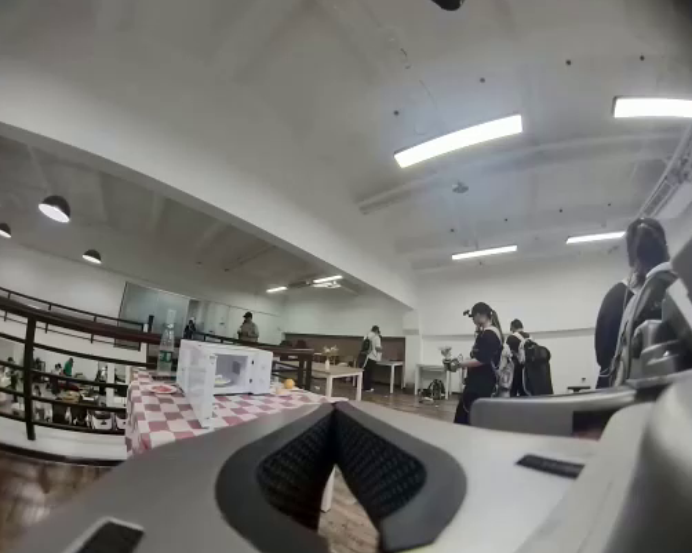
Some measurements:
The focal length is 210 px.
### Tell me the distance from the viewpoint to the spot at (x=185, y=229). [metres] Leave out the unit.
3.60

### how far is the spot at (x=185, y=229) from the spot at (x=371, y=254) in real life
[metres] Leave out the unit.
3.81

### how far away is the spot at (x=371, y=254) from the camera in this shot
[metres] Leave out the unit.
3.75

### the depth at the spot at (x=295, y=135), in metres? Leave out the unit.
2.42

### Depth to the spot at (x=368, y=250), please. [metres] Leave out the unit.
3.70

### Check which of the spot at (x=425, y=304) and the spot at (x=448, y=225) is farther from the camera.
spot at (x=425, y=304)

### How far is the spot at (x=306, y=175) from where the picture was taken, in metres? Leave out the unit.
2.61

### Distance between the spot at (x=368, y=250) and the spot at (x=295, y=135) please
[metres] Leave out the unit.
2.13

